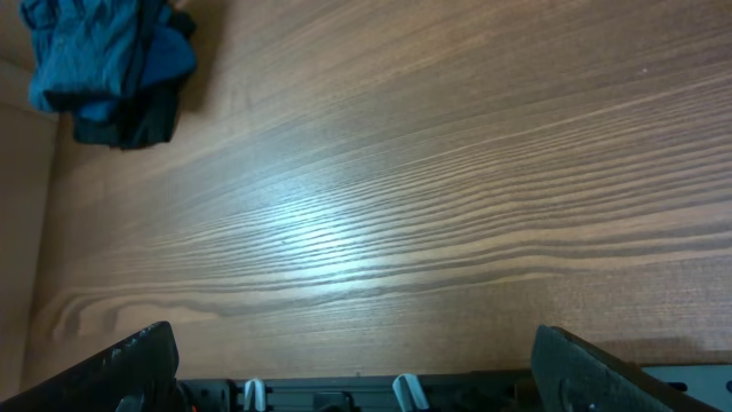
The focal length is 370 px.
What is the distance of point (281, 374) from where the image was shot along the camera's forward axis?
46.4cm

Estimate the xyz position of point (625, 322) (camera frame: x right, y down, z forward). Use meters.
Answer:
(0.223, 0.099, 0.312)

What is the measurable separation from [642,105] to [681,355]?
8.47 inches

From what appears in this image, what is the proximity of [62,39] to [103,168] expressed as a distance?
0.268 m

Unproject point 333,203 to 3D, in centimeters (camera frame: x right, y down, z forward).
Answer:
(-3.7, -0.3, 47.9)

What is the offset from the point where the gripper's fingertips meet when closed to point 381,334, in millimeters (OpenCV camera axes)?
(21, 109, 318)

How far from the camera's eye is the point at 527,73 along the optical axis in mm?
394

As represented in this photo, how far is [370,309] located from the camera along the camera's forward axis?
0.425 metres

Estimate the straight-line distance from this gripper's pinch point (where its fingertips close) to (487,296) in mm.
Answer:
306

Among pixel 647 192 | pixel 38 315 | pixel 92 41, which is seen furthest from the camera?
pixel 38 315

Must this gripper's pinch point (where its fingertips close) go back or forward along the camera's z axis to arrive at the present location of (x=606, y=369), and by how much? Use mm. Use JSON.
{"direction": "back", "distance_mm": 26}

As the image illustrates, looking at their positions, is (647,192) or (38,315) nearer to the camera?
(647,192)

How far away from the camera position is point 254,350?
492 mm

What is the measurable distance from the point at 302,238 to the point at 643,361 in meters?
0.373

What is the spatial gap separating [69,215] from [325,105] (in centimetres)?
68.3

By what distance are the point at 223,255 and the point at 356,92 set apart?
30.8 centimetres

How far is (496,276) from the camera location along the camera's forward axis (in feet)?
1.208

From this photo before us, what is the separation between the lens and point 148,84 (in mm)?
628

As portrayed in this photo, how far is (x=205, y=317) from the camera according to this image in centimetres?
54.7

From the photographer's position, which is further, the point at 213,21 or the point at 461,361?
the point at 213,21

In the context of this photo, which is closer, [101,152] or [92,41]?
[92,41]

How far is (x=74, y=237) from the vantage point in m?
0.778

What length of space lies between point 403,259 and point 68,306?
0.728 meters

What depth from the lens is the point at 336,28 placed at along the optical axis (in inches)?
21.23

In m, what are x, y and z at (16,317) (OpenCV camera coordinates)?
(-0.742, 0.241, 0.789)

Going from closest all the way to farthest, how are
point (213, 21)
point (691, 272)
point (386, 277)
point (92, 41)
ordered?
1. point (691, 272)
2. point (386, 277)
3. point (92, 41)
4. point (213, 21)

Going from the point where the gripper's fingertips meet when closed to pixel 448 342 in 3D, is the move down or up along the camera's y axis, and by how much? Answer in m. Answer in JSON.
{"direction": "down", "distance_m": 0.105}
